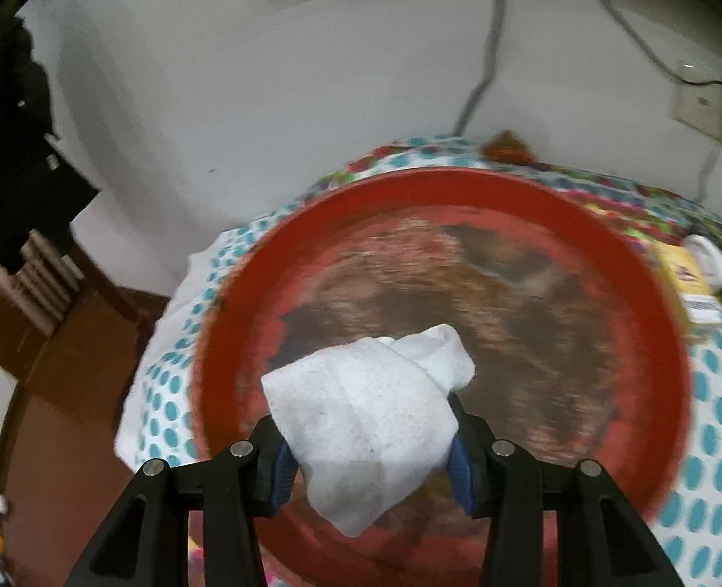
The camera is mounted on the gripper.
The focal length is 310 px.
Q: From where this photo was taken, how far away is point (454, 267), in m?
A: 0.23 m
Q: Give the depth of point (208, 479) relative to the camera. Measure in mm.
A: 61 mm
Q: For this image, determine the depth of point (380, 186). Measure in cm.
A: 27 cm
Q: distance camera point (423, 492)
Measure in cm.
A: 14 cm
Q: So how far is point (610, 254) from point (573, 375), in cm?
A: 11 cm
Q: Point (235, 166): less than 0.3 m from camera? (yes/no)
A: No
